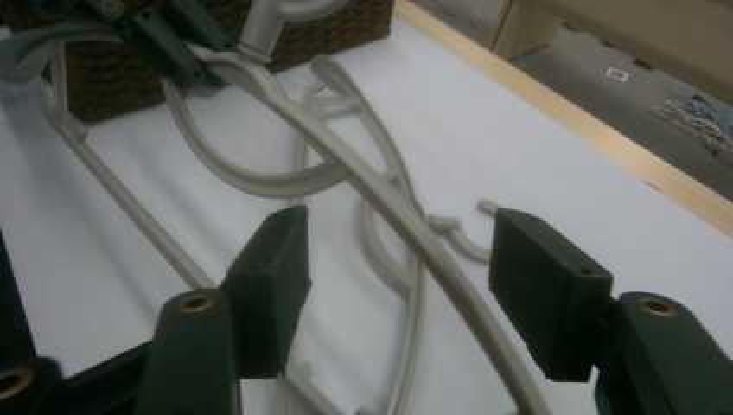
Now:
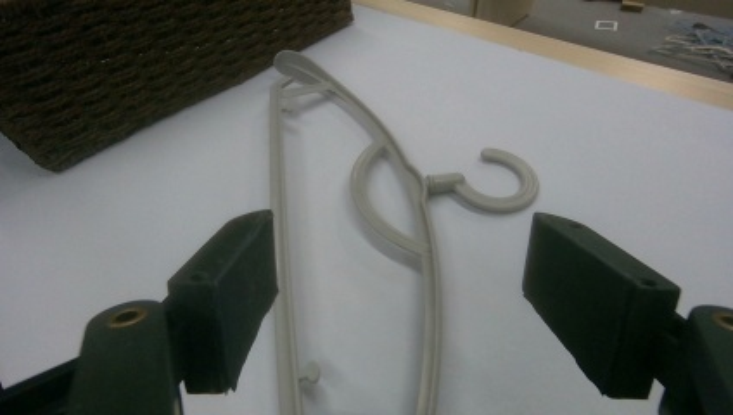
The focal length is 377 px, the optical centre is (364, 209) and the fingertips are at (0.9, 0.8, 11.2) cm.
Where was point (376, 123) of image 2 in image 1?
[393, 150]
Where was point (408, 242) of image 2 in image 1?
[402, 273]
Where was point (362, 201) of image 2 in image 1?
[369, 226]
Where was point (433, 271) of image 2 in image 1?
[419, 303]
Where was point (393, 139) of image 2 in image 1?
[406, 171]
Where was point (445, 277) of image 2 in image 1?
[427, 310]
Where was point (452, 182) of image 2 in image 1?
[449, 226]
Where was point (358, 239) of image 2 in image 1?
[358, 259]
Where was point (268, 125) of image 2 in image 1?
[296, 127]
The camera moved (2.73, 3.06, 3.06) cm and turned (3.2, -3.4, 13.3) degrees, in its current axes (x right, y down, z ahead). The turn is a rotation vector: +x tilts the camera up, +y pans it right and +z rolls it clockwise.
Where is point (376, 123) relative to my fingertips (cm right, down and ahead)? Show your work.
Match in image 1: (393, 150)
Lens distortion: small
With the camera's turn undone = (393, 150) rotated by (-3.2, 3.4, -13.3) degrees = (403, 163)
Shift in y = 163 - 123 = 40 px
Pixels from centre = 163 - 209 = -46 px
Depth = (focal length × move down - pixels from centre × move ahead) / shift = (377 × 3.06 - (-46) × 3.06) / 40 = (1153.62 - (-140.76)) / 40 = 1294.38 / 40 = 32.4 cm
Right of the camera = (x - centre x) × depth / focal length = (376 - 364) × 32.4 / 377 = 1.0 cm
Down from the camera = (y - centre y) × depth / focal length = (123 - 209) × 32.4 / 377 = -7.4 cm
Offset = (right, down, depth) - fingertips = (1.0, -7.4, 32.4) - (0.9, 0.8, 11.2) = (0.1, -8.2, 21.2) cm
Is that point where the fingertips would close? no
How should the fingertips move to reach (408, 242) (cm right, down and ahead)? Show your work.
Match in image 1: (402, 273)
Lens distortion: small
With the camera's turn undone = (402, 273) rotated by (-3.2, 3.4, -13.3) degrees = (442, 282)
Shift in y = 282 - 242 = 40 px
Pixels from centre = 282 - 209 = 73 px
Depth = (focal length × move down - pixels from centre × move ahead) / shift = (377 × 3.06 - 73 × 3.06) / 40 = (1153.62 - 223.38) / 40 = 930.24 / 40 = 23.3 cm
Right of the camera = (x - centre x) × depth / focal length = (408 - 364) × 23.3 / 377 = 2.7 cm
Down from the camera = (y - centre y) × depth / focal length = (242 - 209) × 23.3 / 377 = 2.0 cm
Offset = (right, down, depth) - fingertips = (2.7, 2.0, 23.3) - (0.9, 0.8, 11.2) = (1.8, 1.2, 12.1) cm
Is that point where the fingertips would close? no
